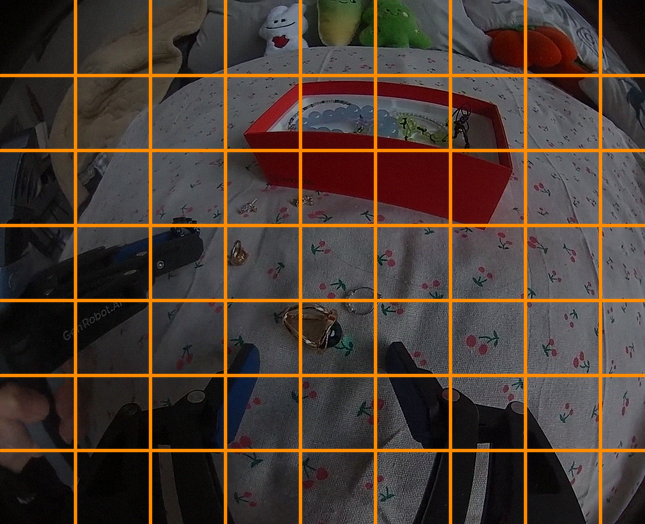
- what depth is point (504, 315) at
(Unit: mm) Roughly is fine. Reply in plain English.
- Point (504, 315) sits 109 mm from the camera.
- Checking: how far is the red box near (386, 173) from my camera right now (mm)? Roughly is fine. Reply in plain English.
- In this image, the depth of the red box near (386, 173) is roughly 140 mm.
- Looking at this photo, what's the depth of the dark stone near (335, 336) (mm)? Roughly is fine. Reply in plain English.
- The range from the camera to the dark stone near (335, 336) is 117 mm.
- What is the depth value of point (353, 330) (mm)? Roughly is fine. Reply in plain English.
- Point (353, 330) appears at a camera distance of 126 mm.
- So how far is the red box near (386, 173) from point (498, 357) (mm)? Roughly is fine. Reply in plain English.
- The distance separating the red box near (386, 173) and point (498, 357) is roughly 124 mm.
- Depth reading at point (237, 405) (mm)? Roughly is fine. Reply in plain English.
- From the lens, point (237, 405) is about 82 mm away.
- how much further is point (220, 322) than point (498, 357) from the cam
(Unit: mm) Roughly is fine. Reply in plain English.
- In this image, point (220, 322) is behind point (498, 357) by roughly 39 mm.
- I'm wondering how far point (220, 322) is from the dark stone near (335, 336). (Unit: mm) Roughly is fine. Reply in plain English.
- The distance separating the dark stone near (335, 336) and point (220, 322) is roughly 72 mm.
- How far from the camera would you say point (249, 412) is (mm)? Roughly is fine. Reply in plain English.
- The estimated depth of point (249, 412) from the camera is 111 mm.
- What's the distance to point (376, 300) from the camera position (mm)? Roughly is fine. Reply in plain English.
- In this image, the depth of point (376, 300) is roughly 129 mm.
